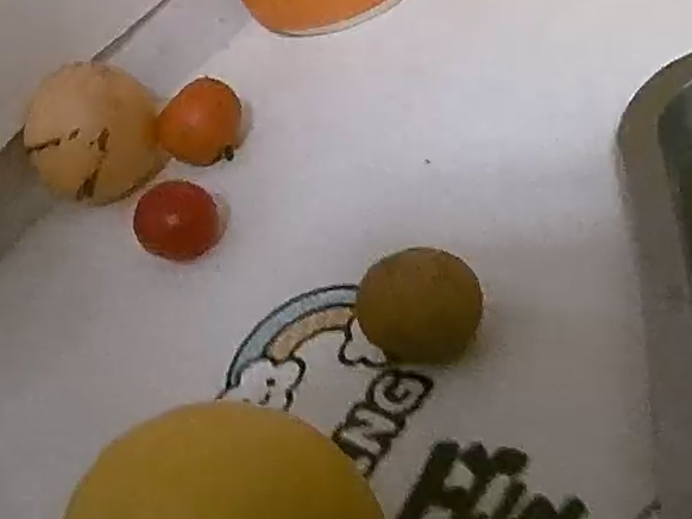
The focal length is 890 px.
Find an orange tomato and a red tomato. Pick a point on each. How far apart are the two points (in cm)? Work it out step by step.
Orange tomato: at (202, 120), depth ~ 28.8 cm
Red tomato: at (175, 222), depth ~ 26.1 cm
Gap across the image ~ 3.8 cm
Depth gap = 28.8 - 26.1 = 2.7 cm
Total distance = sqrt(gap across the image**2 + depth gap**2) = sqrt(3.8**2 + 2.7**2) = 4.7 cm
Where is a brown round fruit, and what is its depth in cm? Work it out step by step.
Position in the image: (419, 305)
Edge pixels: (353, 307), (484, 307)
Apparent size = 484 - 353 = 131 px
True size ~ 3.0 cm
Depth = focal length * true size / apparent size = 890 * 3.0 / 131 = 20.4 cm
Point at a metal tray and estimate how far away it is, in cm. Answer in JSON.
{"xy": [654, 189], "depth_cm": 19.5}
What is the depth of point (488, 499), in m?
0.177
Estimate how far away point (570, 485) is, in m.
0.170
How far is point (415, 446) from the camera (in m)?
0.194
